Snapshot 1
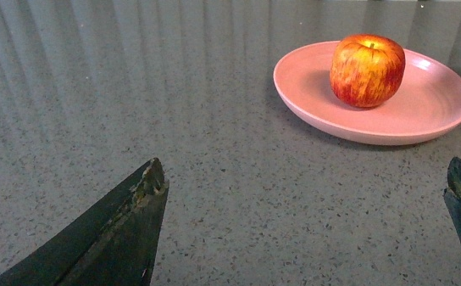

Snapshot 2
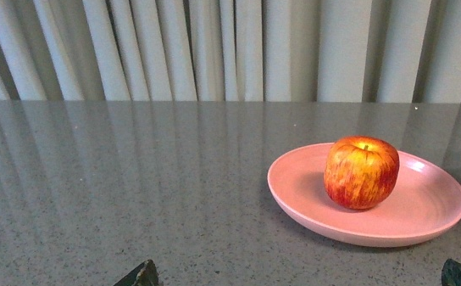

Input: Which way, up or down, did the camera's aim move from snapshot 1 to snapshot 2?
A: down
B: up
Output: B
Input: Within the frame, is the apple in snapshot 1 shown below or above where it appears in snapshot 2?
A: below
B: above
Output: B
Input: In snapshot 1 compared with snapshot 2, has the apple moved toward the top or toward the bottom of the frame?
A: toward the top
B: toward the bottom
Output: A
